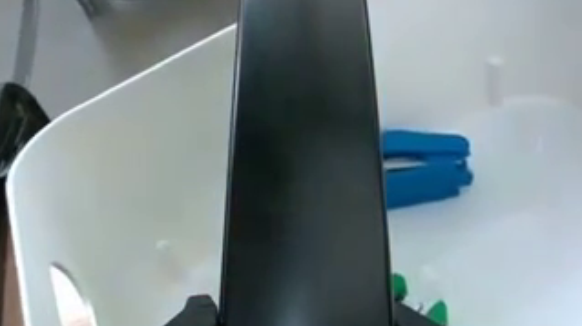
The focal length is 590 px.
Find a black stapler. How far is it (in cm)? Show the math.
Location: (303, 203)
Edges: (225, 231), (387, 231)
Size in pixels = 387 - 225 = 162 px
Physical size ≈ 2.8 cm
Depth = focal length × physical size / size in pixels = 590 × 2.8 / 162 = 10.2 cm
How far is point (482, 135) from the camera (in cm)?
24.1
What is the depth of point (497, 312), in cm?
19.2
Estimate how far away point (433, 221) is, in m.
0.22
